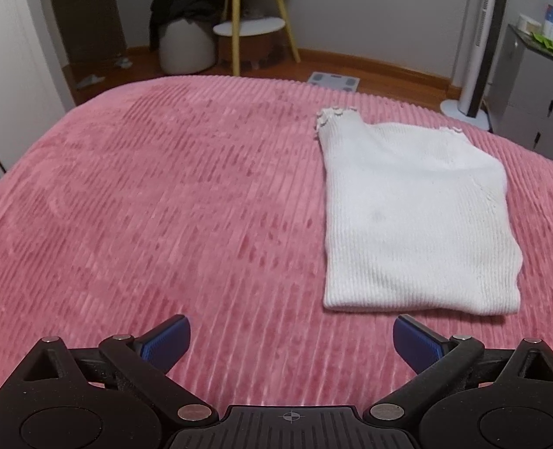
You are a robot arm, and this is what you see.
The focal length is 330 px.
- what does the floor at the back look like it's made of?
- wood, or a wood-look finish
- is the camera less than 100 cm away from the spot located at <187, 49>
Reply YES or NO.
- NO
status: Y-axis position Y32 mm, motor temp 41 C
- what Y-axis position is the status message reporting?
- The Y-axis position is reported as Y32 mm.
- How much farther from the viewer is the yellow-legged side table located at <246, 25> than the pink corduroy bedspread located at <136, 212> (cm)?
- Approx. 113.9 cm
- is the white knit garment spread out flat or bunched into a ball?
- spread out flat
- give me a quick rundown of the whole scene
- A white knit garment lies on a large pink ribbed cover, right of centre. Two black gripper arms with blue pads come in from the bottom corners. Behind are a brown floor, a round white-topped piece with yellow legs and a grey cabinet-like unit at the right edge.
